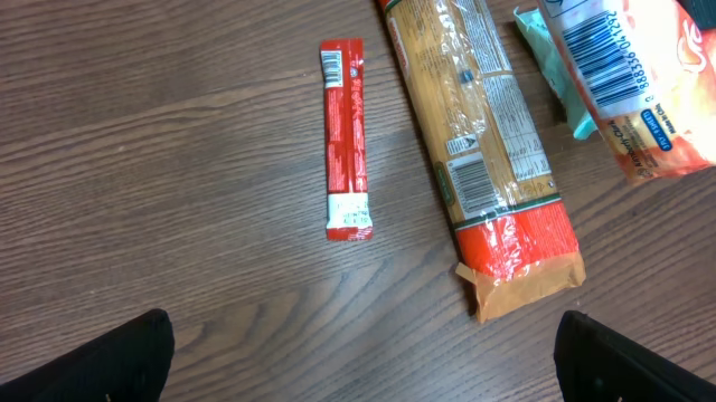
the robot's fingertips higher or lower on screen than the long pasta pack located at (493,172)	Lower.
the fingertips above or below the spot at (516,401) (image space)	Above.
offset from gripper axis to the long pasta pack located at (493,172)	97 millimeters to the right, 23 millimeters down.
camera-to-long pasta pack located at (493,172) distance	259 millimeters.
